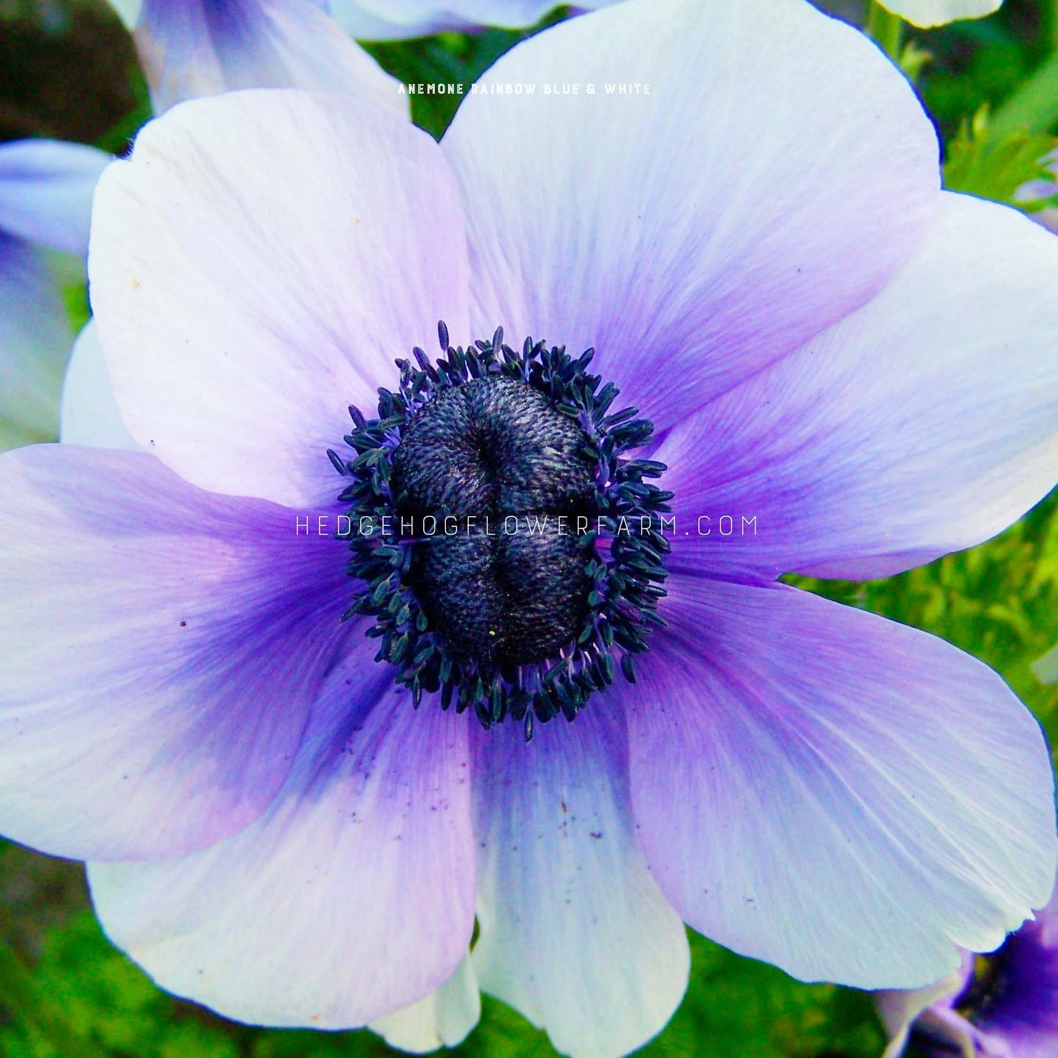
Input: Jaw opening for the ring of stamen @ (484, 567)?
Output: 2.4 cm
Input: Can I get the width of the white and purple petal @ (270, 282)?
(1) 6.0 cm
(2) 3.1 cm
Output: (2) 3.1 cm
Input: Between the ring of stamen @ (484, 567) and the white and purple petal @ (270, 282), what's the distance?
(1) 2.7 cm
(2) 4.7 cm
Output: (1) 2.7 cm
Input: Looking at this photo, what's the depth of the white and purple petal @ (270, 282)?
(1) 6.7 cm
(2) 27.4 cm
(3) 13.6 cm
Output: (3) 13.6 cm
